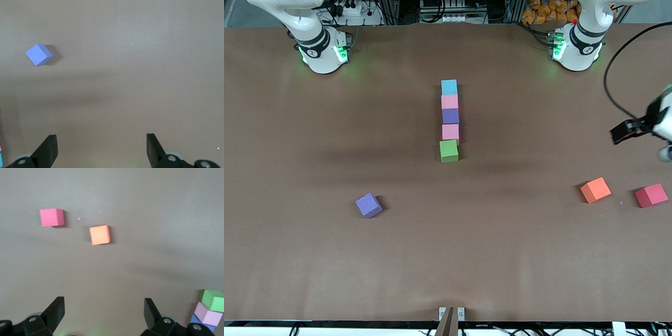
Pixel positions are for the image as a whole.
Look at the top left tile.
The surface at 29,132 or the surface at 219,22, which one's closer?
the surface at 219,22
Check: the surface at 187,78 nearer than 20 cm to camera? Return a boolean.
false
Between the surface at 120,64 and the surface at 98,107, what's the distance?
about 20.6 cm
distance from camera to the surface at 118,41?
about 59.5 cm
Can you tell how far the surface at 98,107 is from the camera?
about 65.3 cm
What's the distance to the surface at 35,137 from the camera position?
about 68.6 cm
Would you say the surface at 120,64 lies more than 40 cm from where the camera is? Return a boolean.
true
